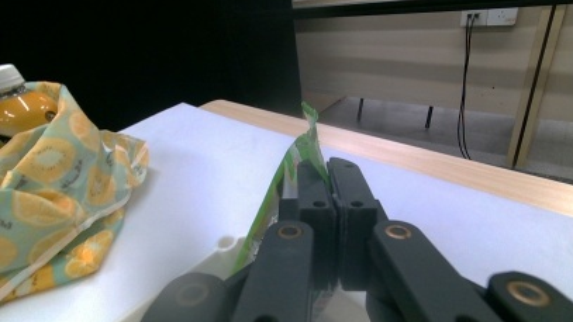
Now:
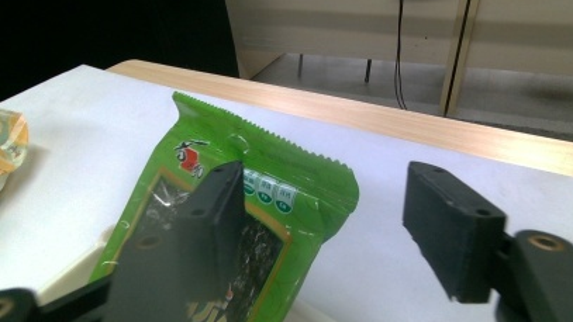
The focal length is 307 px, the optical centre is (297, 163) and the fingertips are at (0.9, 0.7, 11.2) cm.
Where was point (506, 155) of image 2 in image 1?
out of view
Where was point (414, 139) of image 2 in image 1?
[481, 189]
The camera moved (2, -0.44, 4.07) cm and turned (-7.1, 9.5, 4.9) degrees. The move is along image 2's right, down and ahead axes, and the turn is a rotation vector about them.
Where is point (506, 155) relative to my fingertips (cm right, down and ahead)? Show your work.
In image 1: out of view, so can't triangulate
Depth ≈ 24.9 cm
Right of the camera ≈ 17.1 cm
Down from the camera ≈ -0.7 cm
From the fingertips = (right, down, depth) − fingertips = (17.1, -0.7, 24.9) − (0.9, 0.7, 11.2) = (16.2, -1.4, 13.7) cm
Would closing now pinch that exact spot? no
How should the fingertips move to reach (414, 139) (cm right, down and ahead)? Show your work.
In image 1: (481, 189)
Lens distortion: small
Corrected for the turn = (481, 189) rotated by (7.1, -9.5, -4.9) degrees = (417, 138)
Disparity in x = 417 − 414 = 3 px, too small to triangulate
Depth ≈ 27.9 cm
Right of the camera = (x − centre x) × depth ÷ focal length = (414 − 297) × 27.9 ÷ 307 = 10.6 cm
Down from the camera = (y − centre y) × depth ÷ focal length = (139 − 163) × 27.9 ÷ 307 = -2.2 cm
From the fingertips = (right, down, depth) − fingertips = (10.6, -2.2, 27.9) − (0.9, 0.7, 11.2) = (9.7, -2.9, 16.7) cm
Would closing now pinch that exact spot? no
